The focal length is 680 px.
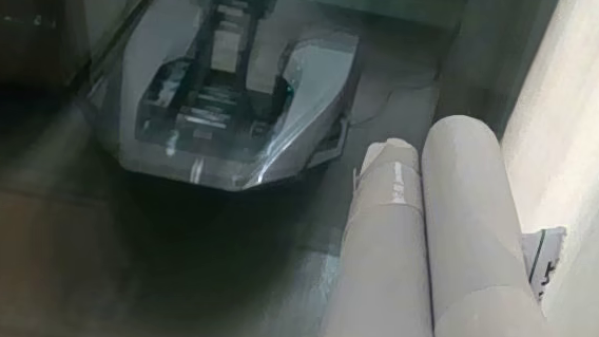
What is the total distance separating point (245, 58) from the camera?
2.126 feet

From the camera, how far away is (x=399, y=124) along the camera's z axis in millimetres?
655

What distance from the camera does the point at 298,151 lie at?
705mm

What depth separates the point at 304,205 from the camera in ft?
2.471

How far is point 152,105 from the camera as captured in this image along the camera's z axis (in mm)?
707

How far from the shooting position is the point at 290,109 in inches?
26.54
